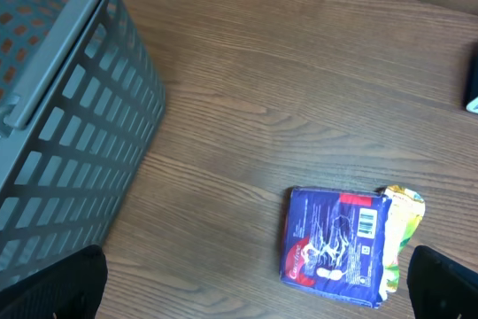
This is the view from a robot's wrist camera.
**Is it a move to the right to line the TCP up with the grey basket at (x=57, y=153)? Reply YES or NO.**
NO

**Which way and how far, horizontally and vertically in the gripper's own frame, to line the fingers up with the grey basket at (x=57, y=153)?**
It's 15.8 centimeters to the left and 2.5 centimeters down.

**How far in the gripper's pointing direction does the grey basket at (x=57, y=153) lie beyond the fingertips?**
14.0 centimeters in the pointing direction.

